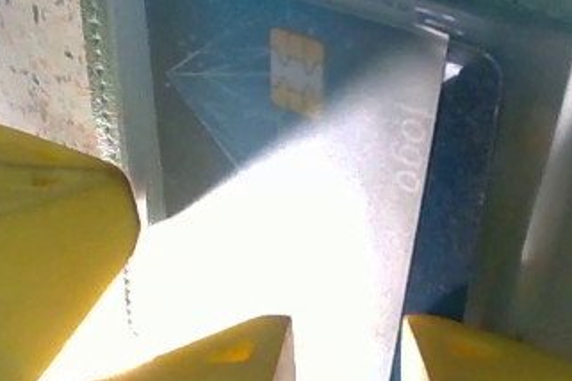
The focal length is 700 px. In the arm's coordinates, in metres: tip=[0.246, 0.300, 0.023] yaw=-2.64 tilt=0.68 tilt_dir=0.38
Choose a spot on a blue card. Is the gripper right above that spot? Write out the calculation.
Blue card: pixel (282, 84)
Going straight down, the gripper lands at: (377, 322)
Gap right in the image: about -0.015 m
Gap up in the image: about 0.033 m
Image right, in the arm's axes = (cos(yaw), sin(yaw)) = (cos(-2.64), sin(-2.64)) = (-0.877, -0.481)
Image up, in the arm's axes = (-sin(yaw), cos(yaw)) = (0.481, -0.877)
Move = gap right * image right + gap up * image up = -0.015 * (-0.877, -0.481) + 0.033 * (0.481, -0.877) = (0.029, -0.022) m
New position = tip + move = (0.246, 0.300) + (0.029, -0.022) = (0.275, 0.278) m
Length of the move = sqrt(0.029^2 + (-0.022)^2) = 0.036 m
Lined up (within 0.02 m)? 0.036 >= 0.02, so no
